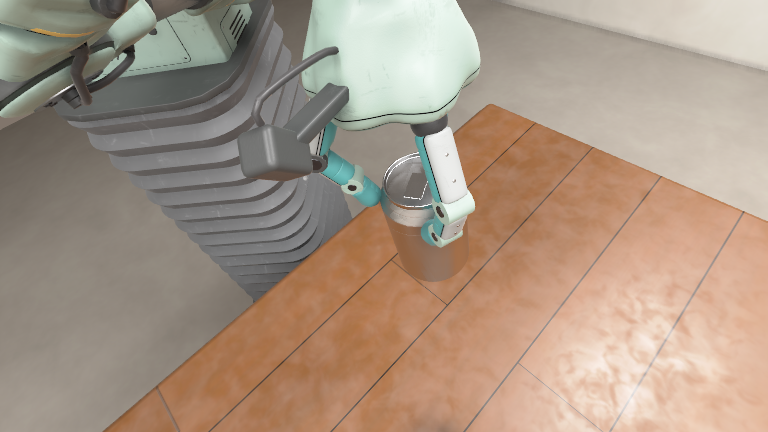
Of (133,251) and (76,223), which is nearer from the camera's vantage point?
(133,251)

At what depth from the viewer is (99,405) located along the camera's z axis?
1.485 m

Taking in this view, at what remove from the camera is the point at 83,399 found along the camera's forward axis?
1.509 metres

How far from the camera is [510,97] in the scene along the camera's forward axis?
2253mm

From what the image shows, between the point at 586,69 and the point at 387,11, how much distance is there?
264.0 cm

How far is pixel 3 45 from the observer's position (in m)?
0.175

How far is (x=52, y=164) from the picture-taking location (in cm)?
251.5

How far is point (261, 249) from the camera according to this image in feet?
2.822

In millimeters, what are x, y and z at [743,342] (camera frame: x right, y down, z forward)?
(533, 188, 546)

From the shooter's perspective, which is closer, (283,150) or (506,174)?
(283,150)

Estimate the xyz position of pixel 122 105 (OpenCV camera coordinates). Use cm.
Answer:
(-38.9, -16.4, 54.7)

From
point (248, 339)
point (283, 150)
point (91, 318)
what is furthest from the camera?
point (91, 318)

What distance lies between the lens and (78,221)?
214.3 cm

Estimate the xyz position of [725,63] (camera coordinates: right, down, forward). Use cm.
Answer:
(200.5, -89.5, 216.1)

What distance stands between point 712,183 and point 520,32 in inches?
63.55

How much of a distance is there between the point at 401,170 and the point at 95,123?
0.549 metres

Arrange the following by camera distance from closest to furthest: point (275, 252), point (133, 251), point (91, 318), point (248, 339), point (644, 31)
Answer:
point (248, 339) < point (275, 252) < point (91, 318) < point (133, 251) < point (644, 31)

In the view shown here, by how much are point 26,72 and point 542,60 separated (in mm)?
2718

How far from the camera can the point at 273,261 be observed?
2.954 ft

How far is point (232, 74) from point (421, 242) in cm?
44.3

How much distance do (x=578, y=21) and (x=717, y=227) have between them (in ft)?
8.367

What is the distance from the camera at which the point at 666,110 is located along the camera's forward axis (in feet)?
6.578

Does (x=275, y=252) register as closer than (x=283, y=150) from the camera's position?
No
